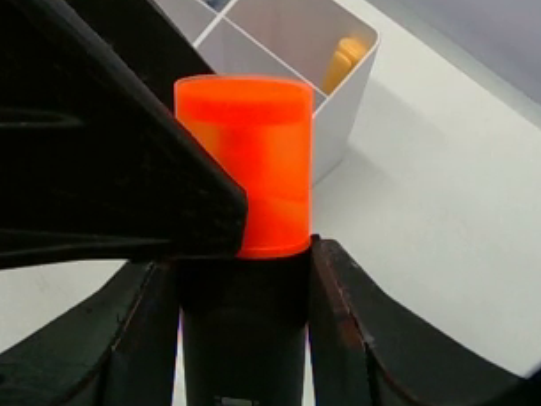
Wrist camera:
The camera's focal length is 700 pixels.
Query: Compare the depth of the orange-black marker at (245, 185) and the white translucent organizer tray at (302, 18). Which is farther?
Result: The white translucent organizer tray.
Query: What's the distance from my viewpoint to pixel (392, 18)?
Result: 62.3 centimetres.
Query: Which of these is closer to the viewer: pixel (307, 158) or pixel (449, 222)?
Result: Pixel (307, 158).
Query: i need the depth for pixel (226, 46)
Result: 47.1 centimetres.
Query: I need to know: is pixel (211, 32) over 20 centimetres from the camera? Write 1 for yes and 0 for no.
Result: 1
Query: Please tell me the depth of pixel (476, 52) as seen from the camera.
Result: 60.4 centimetres.
